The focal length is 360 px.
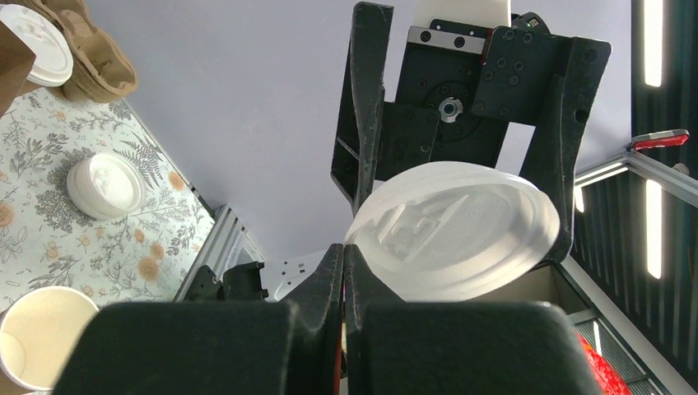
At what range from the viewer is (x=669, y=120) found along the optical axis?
2.417m

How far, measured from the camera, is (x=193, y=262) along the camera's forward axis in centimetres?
65.8

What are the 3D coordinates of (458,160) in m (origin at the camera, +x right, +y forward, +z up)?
(0.073, 0.238, 0.028)

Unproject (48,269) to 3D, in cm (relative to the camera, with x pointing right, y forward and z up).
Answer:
(-35.3, 41.0, -8.0)

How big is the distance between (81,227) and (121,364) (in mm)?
559

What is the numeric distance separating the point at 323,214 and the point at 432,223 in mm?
732

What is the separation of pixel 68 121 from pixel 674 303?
410.4 centimetres

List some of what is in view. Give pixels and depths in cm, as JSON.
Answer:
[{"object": "brown pulp carrier", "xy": [99, 58], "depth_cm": 55.2}, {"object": "lidded tan cup", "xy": [32, 34], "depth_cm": 39.9}]

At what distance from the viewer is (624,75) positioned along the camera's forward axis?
30.28 inches

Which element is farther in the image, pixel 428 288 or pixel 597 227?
pixel 597 227

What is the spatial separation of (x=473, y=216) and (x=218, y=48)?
0.678m

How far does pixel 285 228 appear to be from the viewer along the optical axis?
90.7 cm

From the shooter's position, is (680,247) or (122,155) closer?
(122,155)

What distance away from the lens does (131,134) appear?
633 millimetres

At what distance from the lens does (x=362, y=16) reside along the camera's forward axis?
19.0cm

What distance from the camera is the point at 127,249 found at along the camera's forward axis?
525 mm

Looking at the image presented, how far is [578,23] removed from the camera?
70.5 centimetres

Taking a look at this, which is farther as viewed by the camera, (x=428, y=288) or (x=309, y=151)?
(x=309, y=151)
